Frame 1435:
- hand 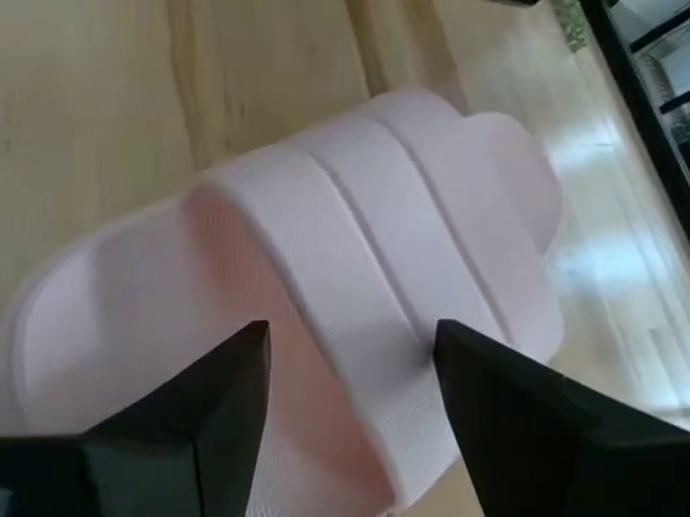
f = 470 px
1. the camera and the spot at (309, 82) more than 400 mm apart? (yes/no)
No
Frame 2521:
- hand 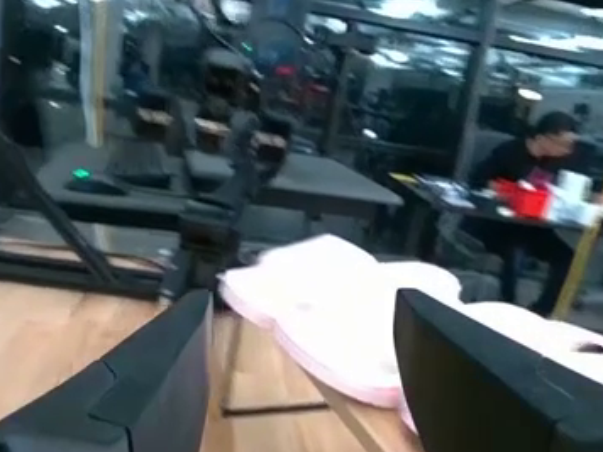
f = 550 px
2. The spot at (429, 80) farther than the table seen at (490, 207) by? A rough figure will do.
1037 mm
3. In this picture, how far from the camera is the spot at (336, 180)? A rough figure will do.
1315 mm
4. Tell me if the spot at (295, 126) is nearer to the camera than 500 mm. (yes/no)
No
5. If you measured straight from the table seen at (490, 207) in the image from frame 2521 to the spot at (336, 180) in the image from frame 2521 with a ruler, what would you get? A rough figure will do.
1515 mm
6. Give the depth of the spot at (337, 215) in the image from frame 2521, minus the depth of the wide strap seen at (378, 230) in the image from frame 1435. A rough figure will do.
1099 mm
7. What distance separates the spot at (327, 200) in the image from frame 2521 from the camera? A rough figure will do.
1186 mm
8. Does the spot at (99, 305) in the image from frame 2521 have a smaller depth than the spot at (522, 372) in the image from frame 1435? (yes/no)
No
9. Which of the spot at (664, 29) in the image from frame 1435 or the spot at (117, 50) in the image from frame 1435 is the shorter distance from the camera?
The spot at (117, 50) in the image from frame 1435
